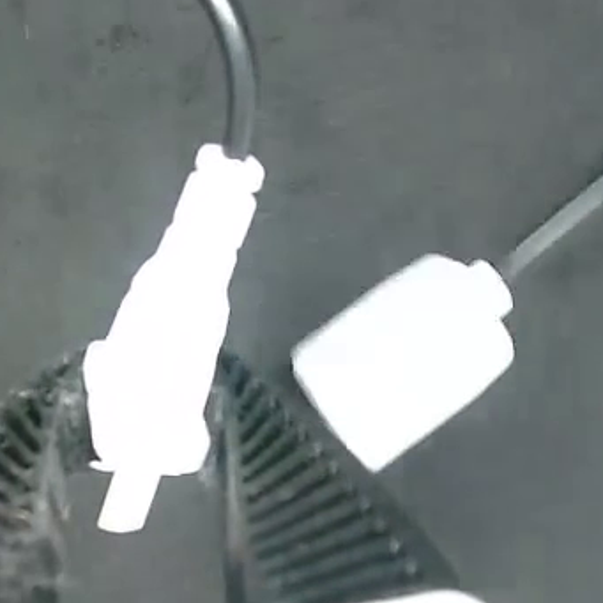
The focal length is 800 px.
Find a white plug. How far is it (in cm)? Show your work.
Position in the image: (423, 342)
Opposite edges: (369, 290), (458, 409)
Apparent size = √((458 − 369)² + (409 − 290)²) = 149 px
True size ≈ 3.8 cm
Distance = focal length × true size ÷ apparent size = 800 × 3.8 ÷ 149 = 20.4 cm
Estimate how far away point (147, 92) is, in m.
0.20
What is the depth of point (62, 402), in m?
0.11
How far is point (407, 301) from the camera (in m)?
0.21
